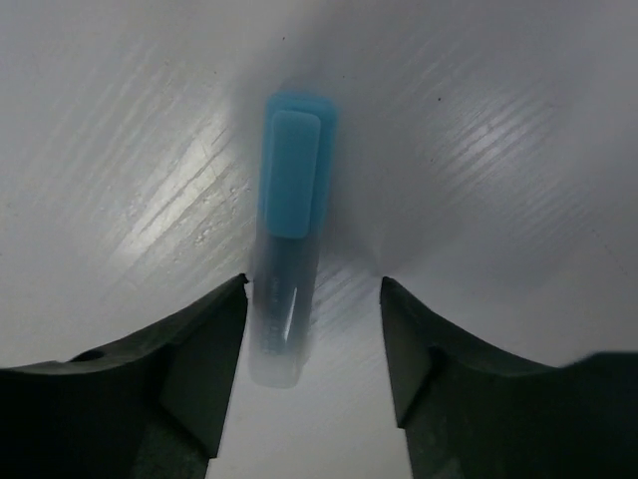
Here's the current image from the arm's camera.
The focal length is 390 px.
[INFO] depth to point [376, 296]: 157 mm
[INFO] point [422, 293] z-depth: 157 mm
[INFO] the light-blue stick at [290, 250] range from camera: 138 mm
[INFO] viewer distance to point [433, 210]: 142 mm
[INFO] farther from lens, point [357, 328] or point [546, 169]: point [357, 328]
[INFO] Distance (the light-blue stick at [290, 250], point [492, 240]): 76 mm
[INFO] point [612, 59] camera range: 121 mm
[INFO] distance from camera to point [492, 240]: 147 mm
